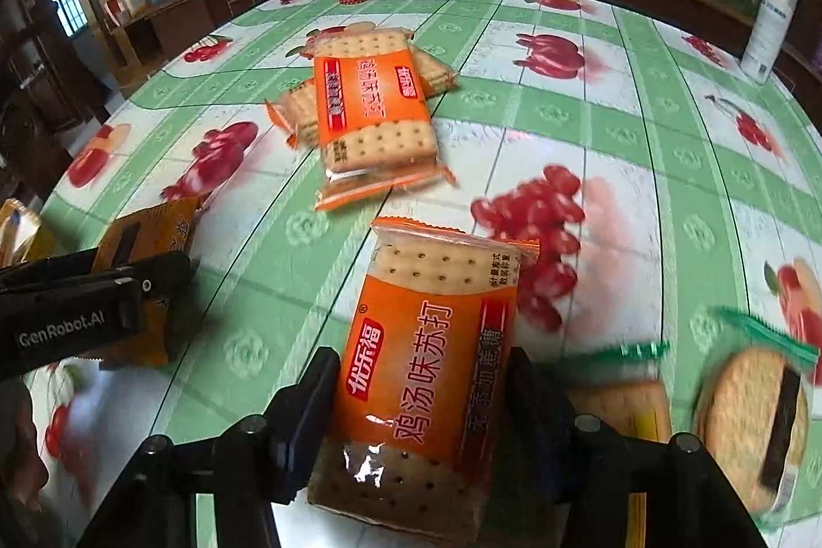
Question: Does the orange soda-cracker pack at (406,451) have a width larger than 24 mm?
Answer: yes

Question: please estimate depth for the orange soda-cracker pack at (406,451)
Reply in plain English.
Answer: Approximately 88 mm.

